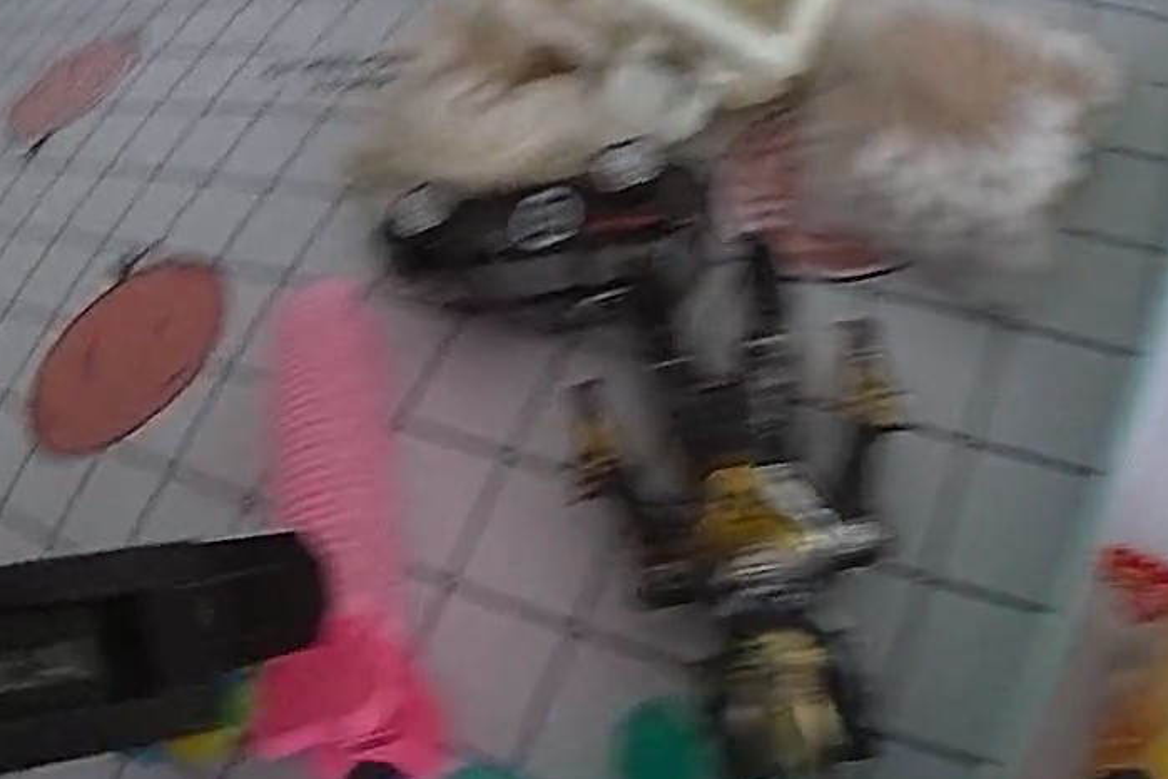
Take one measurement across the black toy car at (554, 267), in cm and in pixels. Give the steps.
Physical size ≈ 2.9 cm
Edges: (537, 185), (566, 323)
Size in the image = √((566 - 537)² + (323 - 185)²) = 141 px
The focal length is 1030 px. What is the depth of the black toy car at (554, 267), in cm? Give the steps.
Depth = focal length · physical size / size in the image = 1030 · 2.9 / 141 = 21.2 cm
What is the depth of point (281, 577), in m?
0.145
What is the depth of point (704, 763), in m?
0.173
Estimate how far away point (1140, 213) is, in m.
0.214
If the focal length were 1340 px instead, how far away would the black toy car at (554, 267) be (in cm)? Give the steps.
Depth = focal length · physical size / size in the image = 1340 · 2.9 / 141 = 27.6 cm
